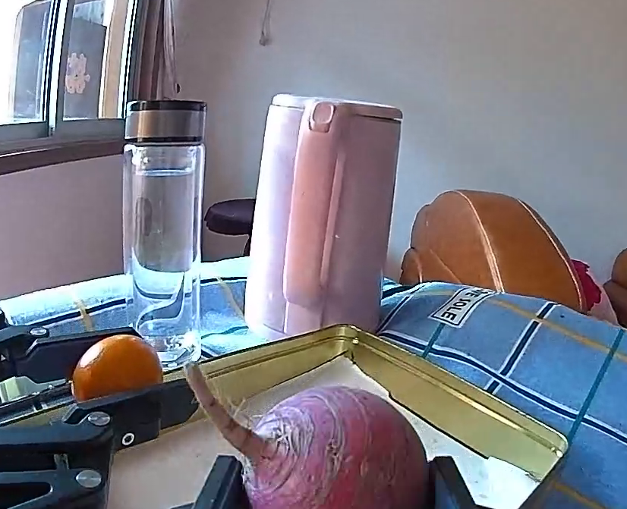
Q: how far apart point (476,231) and point (438,417)
(in m) Number only.
A: 1.11
Q: How far back from the lens is point (438,417)? (in m) Number only.
A: 0.30
Q: Is point (417,325) farther from the camera than point (146,93), or is it the other way around?
A: point (146,93)
